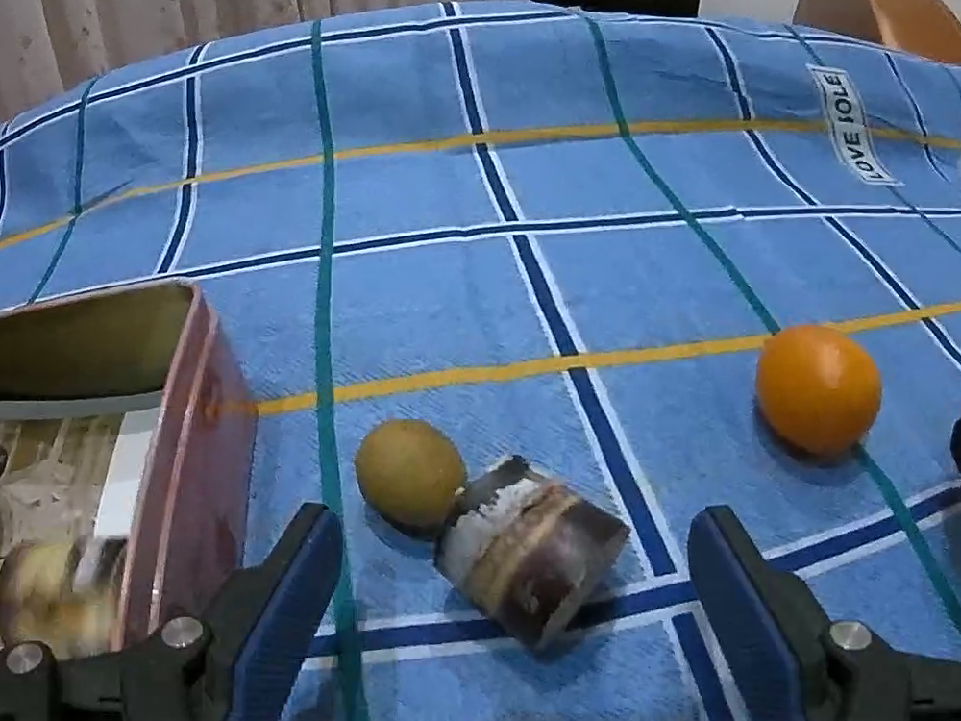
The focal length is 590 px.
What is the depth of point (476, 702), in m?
0.11
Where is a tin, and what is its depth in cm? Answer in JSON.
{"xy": [24, 389], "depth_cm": 16.0}
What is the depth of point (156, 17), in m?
0.85
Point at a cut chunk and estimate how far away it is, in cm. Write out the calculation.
Pixel: (533, 561)
Edge pixels: (460, 499), (592, 597)
Apparent span = √((592 - 460)² + (597 - 499)²) = 164 px
Real span ≈ 3.3 cm
Distance from the camera = focal length · real span / apparent span = 590 · 3.3 / 164 = 11.9 cm
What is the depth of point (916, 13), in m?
0.93
